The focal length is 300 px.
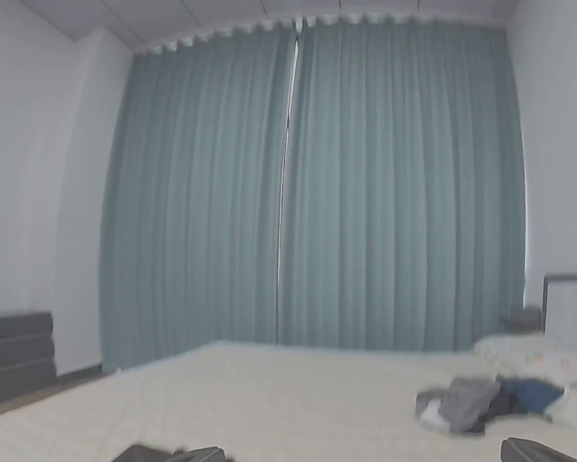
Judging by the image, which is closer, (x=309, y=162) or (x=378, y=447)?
(x=378, y=447)

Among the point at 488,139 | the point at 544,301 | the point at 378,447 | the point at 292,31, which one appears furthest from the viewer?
the point at 292,31

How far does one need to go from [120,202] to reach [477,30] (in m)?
3.244

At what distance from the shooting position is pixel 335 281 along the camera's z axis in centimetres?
197.3

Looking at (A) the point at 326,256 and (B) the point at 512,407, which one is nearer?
(B) the point at 512,407

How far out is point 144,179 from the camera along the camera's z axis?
8.269ft

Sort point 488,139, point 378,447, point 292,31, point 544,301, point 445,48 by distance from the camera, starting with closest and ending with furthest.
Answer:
point 378,447 → point 544,301 → point 488,139 → point 445,48 → point 292,31

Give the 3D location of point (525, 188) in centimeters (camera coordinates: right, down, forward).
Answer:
(161.0, -37.3, 173.5)

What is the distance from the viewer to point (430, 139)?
196.5cm

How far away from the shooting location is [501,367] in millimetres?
1013

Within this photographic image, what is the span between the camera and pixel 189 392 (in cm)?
92.3

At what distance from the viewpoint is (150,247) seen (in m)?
2.392

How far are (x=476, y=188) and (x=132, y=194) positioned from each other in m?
2.655

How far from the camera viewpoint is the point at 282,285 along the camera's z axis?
2.061m

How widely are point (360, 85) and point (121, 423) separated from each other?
2.369m

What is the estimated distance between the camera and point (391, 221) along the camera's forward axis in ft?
6.370

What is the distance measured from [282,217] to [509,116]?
1.817m

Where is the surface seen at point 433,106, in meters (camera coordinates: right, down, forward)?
(0.988, -0.937, 2.000)

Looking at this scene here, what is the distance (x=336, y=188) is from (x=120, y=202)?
1.829m

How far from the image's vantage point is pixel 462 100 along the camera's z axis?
1.951 metres

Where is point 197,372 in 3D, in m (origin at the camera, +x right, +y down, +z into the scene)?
(-0.392, 0.555, 1.154)

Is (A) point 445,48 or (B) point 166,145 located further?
(B) point 166,145

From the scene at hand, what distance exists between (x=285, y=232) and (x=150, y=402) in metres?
1.451
